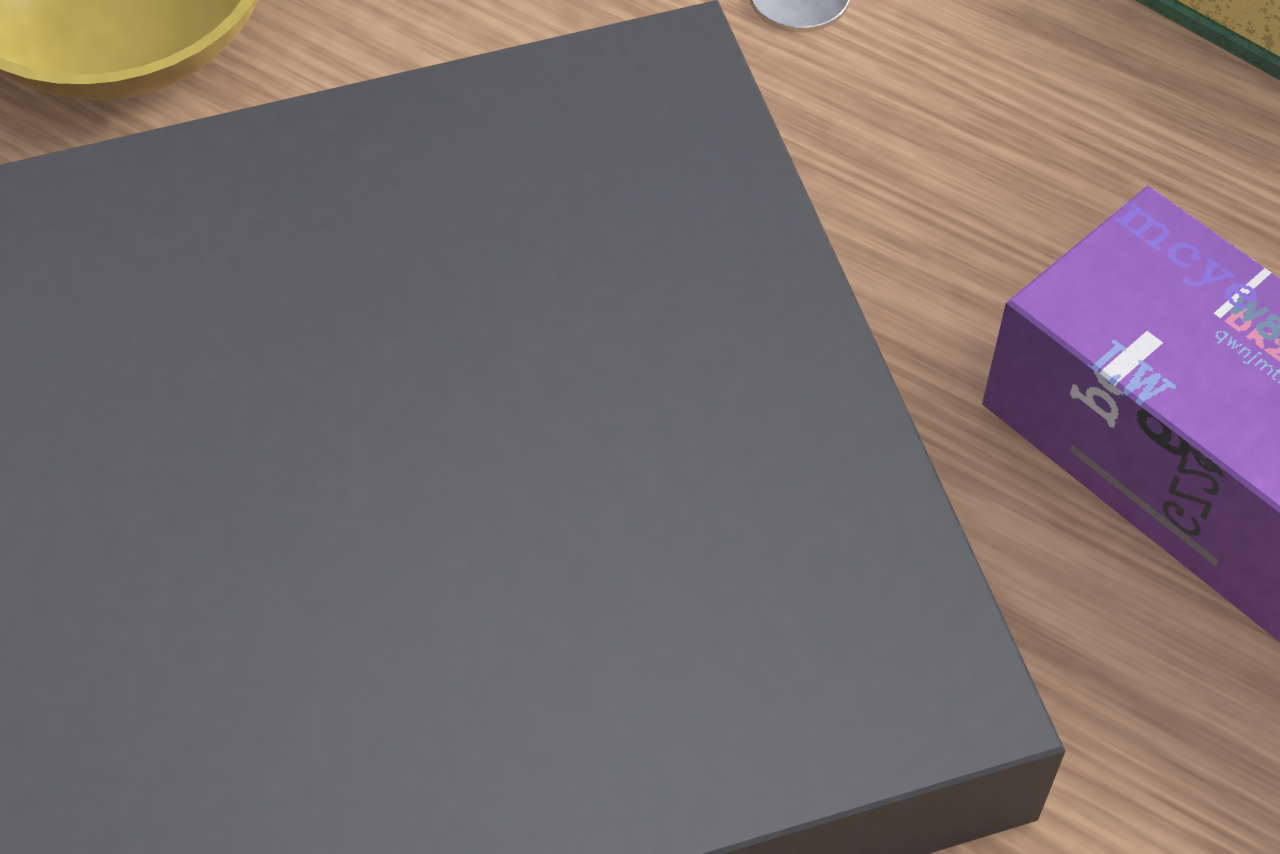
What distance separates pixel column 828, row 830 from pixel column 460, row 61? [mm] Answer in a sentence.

The vector from pixel column 828, row 830 to pixel column 460, row 61 has a length of 197 millimeters.

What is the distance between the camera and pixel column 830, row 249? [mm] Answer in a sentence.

Looking through the camera, pixel column 830, row 249 is about 423 millimeters away.

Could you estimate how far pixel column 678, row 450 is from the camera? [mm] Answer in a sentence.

The camera is separated from pixel column 678, row 450 by 396 millimeters.

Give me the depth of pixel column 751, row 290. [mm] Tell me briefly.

Pixel column 751, row 290 is at a depth of 418 millimeters.

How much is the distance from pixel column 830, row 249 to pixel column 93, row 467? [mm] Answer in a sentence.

The segment joining pixel column 830, row 249 and pixel column 93, row 467 has a length of 157 millimeters.

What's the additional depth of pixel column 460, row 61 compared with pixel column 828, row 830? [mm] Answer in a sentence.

Seen from the camera, pixel column 460, row 61 lies further off than pixel column 828, row 830 by about 98 millimeters.

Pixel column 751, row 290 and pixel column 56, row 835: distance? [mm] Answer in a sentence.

As the crow flies, pixel column 751, row 290 to pixel column 56, row 835 is 173 millimeters.

